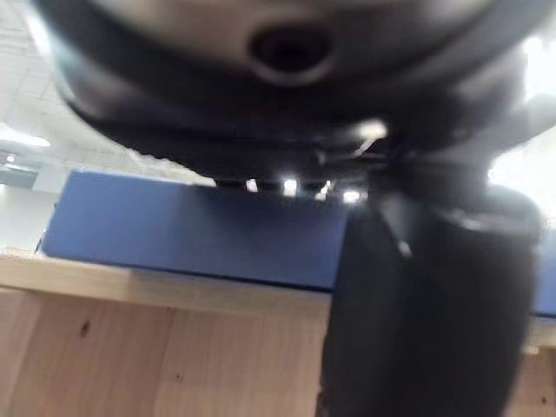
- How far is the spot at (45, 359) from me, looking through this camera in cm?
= 15.8
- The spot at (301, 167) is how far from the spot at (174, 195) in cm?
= 7.1
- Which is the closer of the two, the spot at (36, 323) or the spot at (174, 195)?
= spot at (174, 195)
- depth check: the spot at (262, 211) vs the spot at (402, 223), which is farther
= spot at (262, 211)
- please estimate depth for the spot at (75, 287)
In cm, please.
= 13.3
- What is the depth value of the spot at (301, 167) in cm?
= 6.0
